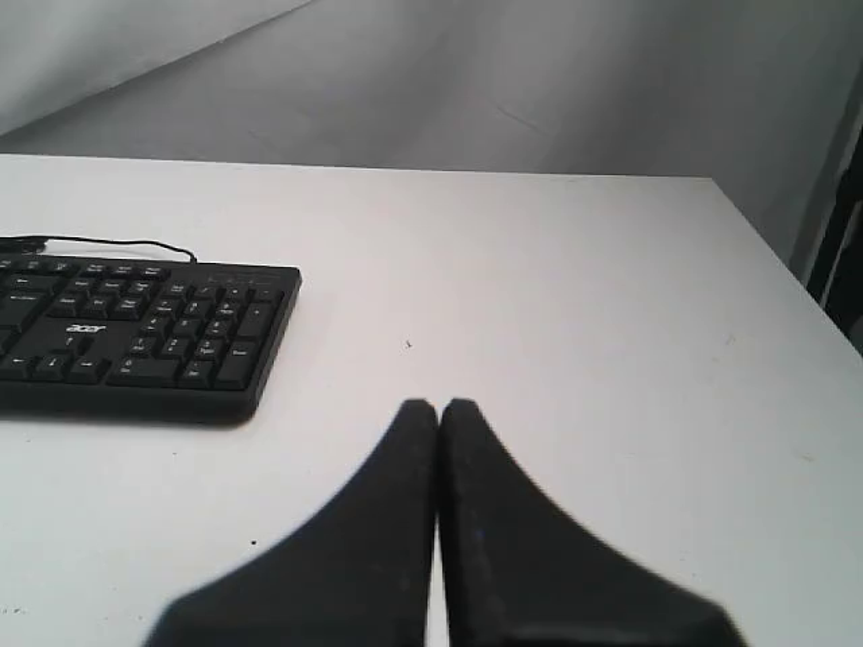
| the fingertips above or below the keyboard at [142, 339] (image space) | below |
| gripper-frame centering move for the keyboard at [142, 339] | left 0.159 m and down 0.078 m |
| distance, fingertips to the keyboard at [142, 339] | 0.299 m |
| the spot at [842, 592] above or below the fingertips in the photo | below |
